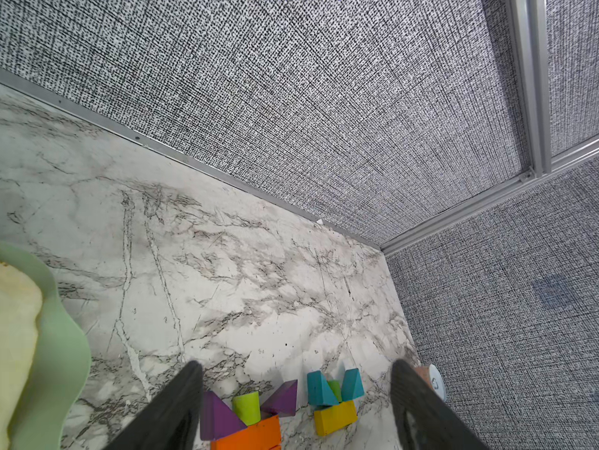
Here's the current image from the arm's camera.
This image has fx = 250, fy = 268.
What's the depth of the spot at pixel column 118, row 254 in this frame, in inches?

10.8 in

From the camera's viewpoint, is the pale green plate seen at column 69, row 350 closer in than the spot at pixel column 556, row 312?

yes

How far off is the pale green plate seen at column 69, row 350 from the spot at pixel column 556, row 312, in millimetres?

876 mm

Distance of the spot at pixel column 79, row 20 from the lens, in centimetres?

27.3 cm

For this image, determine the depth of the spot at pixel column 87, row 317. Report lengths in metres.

0.231 m

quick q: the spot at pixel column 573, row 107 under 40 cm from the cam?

no

